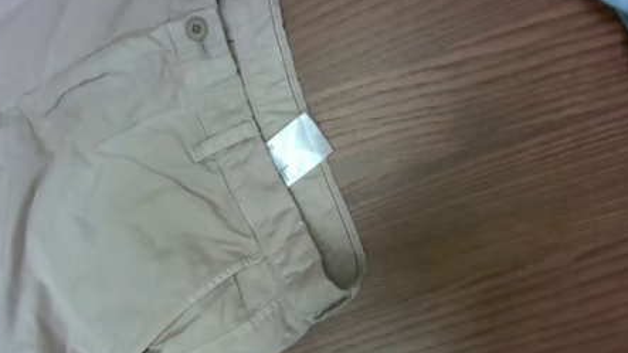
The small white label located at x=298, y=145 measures 1.7 inches across.
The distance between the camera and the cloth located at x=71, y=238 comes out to 15.9 inches.
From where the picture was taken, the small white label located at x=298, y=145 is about 13.9 inches away.
